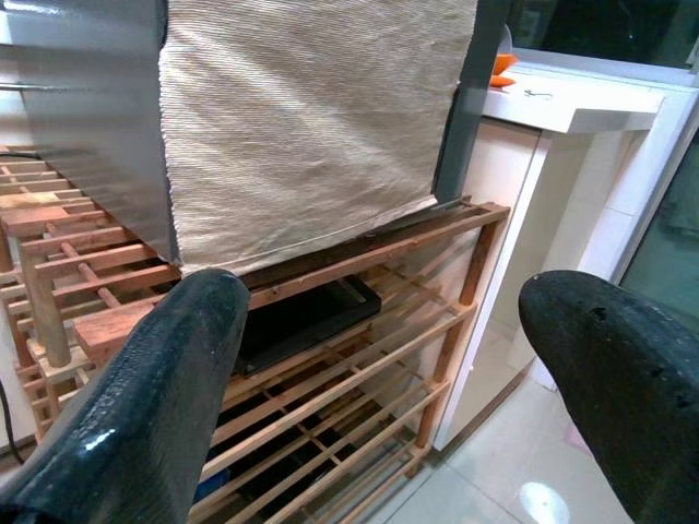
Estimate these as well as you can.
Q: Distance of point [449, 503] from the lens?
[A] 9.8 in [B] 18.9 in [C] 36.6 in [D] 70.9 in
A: [C]
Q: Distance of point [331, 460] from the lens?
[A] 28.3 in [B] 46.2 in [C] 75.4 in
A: [A]
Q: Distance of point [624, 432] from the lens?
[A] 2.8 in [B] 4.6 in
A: [A]
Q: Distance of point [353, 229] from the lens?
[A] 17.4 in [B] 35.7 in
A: [A]
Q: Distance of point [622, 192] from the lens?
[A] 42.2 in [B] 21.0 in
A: [A]
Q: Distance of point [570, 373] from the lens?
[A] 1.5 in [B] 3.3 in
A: [B]
